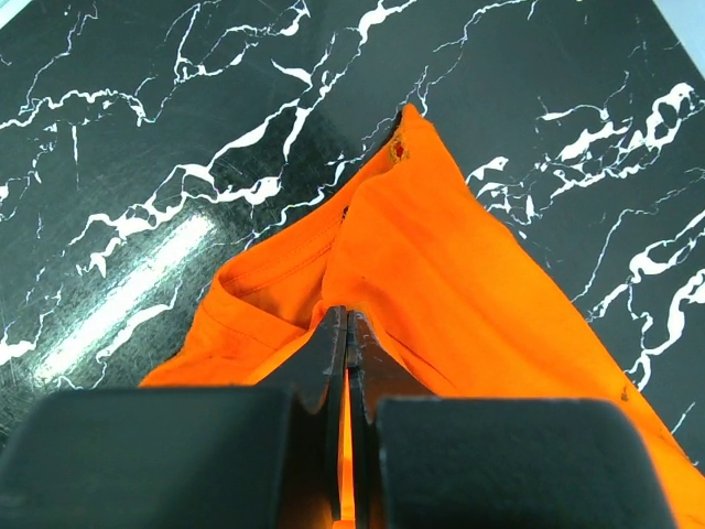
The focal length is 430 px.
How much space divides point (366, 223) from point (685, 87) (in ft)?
0.71

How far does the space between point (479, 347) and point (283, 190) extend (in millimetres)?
141

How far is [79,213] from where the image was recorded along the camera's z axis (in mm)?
222

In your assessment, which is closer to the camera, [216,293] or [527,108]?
[216,293]

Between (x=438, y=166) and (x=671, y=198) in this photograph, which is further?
(x=671, y=198)

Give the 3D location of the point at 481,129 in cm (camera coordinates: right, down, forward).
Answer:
(7.3, -8.0, 24.5)

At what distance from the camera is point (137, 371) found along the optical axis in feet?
0.77

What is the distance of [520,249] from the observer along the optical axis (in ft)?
0.79

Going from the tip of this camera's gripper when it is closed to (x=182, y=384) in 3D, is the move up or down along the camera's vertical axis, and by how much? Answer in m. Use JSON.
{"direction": "down", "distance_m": 0.041}

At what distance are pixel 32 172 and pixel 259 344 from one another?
14.5 centimetres

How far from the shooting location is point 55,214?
0.724ft

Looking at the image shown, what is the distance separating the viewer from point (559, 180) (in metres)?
0.26

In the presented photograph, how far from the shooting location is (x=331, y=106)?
233 millimetres

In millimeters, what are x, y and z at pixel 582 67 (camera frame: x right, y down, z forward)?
(133, -117, 248)

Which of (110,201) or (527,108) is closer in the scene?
(110,201)

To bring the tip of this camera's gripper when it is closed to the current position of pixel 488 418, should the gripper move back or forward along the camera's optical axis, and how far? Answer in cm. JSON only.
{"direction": "back", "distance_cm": 11.6}

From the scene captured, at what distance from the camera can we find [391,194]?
0.22 m

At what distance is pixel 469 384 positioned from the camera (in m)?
0.25

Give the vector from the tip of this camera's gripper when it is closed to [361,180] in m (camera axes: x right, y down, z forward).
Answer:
(0.006, -0.067, 0.082)

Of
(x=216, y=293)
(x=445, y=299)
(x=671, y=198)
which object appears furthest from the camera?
(x=671, y=198)

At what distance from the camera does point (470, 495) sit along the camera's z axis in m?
0.03

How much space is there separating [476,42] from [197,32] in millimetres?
151

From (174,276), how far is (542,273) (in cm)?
20.6

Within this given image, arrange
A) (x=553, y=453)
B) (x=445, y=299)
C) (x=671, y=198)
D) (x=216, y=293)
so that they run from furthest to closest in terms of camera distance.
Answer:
(x=671, y=198), (x=445, y=299), (x=216, y=293), (x=553, y=453)

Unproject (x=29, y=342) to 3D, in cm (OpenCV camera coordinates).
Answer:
(-17.3, 3.9, 22.6)

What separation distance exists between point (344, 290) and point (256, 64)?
128mm

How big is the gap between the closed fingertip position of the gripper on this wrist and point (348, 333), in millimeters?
22
